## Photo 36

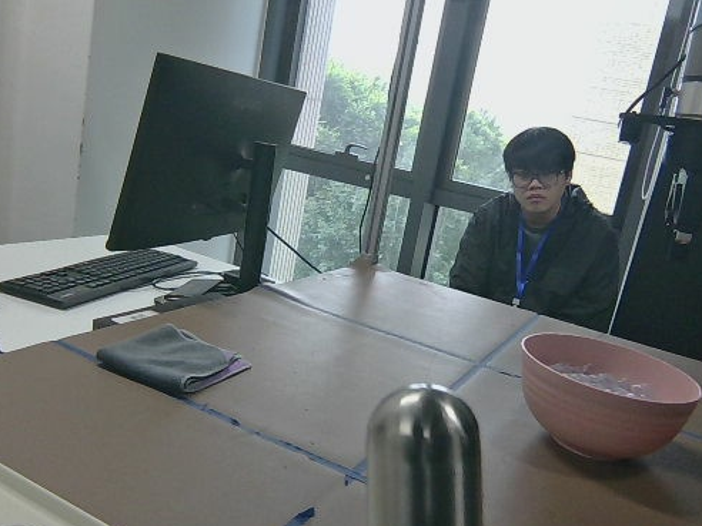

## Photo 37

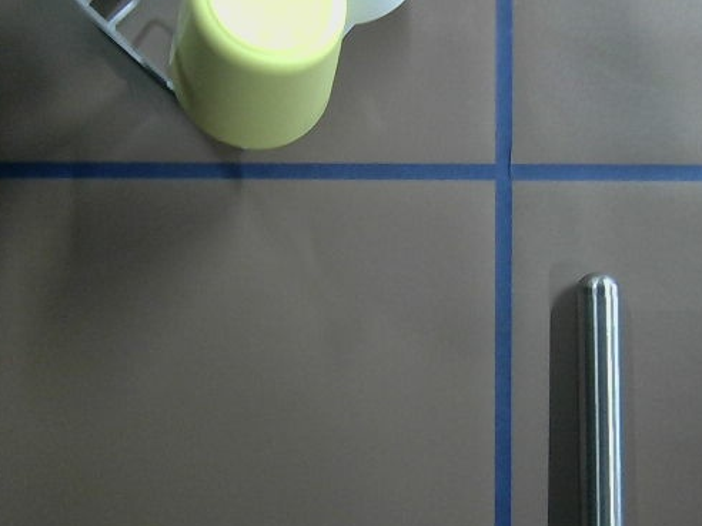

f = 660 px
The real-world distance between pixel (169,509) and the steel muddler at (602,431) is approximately 26 cm.
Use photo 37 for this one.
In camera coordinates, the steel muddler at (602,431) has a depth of 37 cm.
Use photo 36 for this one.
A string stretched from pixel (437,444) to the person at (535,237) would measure 196 cm.
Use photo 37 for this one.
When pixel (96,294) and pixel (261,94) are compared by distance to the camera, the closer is pixel (261,94).
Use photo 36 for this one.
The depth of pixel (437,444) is 11 cm.
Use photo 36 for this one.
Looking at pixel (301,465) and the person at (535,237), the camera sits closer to pixel (301,465).
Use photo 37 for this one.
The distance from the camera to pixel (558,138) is 39 cm.
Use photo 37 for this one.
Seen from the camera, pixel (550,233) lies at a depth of 39 cm.
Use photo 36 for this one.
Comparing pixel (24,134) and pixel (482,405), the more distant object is pixel (24,134).
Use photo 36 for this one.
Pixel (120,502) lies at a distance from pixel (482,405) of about 45 cm.
